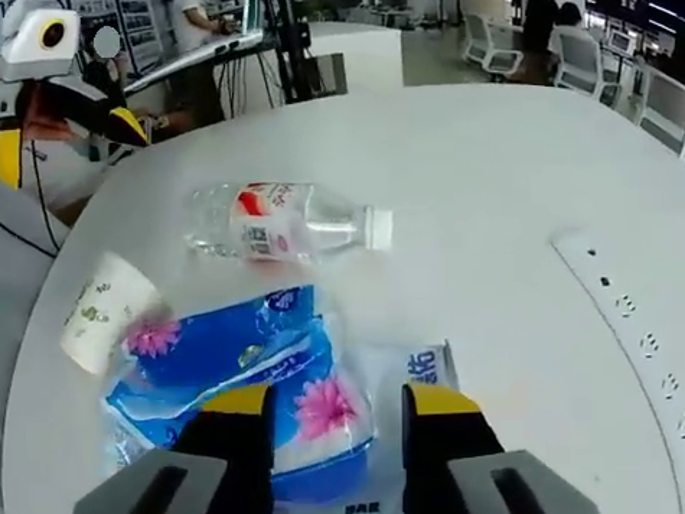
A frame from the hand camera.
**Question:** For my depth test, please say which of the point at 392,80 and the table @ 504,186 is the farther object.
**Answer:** the point at 392,80

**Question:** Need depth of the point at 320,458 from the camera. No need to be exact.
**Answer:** 12 centimetres

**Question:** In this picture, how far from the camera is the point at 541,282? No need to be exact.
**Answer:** 20 centimetres

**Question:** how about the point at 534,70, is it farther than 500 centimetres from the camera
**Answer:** no

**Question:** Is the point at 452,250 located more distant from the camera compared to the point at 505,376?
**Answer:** yes

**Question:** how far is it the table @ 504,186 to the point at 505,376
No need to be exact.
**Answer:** 20 centimetres

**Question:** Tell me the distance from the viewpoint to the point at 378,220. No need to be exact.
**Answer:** 20 centimetres

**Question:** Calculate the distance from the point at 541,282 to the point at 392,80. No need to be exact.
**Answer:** 196 centimetres

